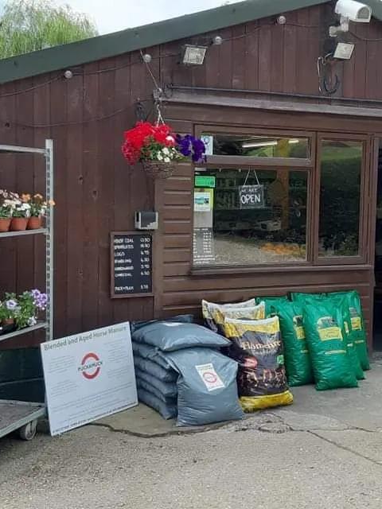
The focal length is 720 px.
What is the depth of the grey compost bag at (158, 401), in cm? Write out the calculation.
Endpoints: (137, 394), (176, 411)
Physical size ≈ 30.0 cm
Size in pixels = √((176 - 137)² + (411 - 394)²) = 43 px
Distance = focal length · physical size / size in pixels = 720 · 30.0 / 43 = 502.3 cm
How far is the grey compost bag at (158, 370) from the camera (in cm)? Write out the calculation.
Endpoints: (133, 361), (177, 379)
Physical size ≈ 33.3 cm
Size in pixels = √((177 - 133)² + (379 - 361)²) = 48 px
Distance = focal length · physical size / size in pixels = 720 · 33.3 / 48 = 499.5 cm
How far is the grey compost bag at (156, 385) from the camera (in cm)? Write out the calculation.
Endpoints: (136, 379), (177, 392)
Physical size ≈ 30.0 cm
Size in pixels = √((177 - 136)² + (392 - 379)²) = 43 px
Distance = focal length · physical size / size in pixels = 720 · 30.0 / 43 = 502.3 cm
